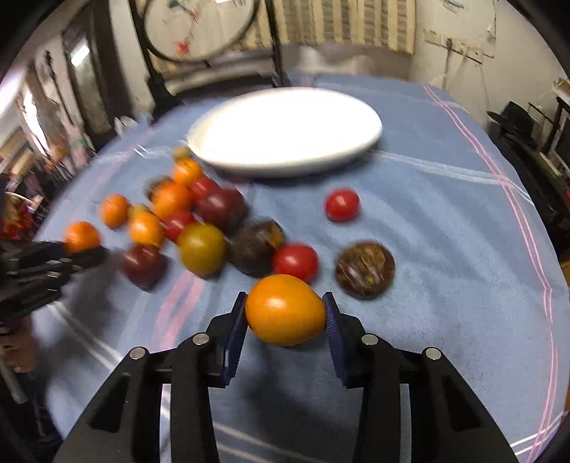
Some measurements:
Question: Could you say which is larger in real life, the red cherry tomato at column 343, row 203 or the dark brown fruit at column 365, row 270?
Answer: the dark brown fruit

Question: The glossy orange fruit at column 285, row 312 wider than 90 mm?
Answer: no

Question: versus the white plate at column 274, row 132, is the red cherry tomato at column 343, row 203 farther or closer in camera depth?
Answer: closer

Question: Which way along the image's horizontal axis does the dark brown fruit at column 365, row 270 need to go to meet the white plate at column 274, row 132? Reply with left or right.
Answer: left

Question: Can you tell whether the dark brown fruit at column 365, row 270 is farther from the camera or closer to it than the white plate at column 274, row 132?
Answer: closer

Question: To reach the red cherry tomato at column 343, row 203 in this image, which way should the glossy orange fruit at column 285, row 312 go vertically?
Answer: up

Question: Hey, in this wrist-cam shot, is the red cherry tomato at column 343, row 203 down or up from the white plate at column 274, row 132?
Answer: down

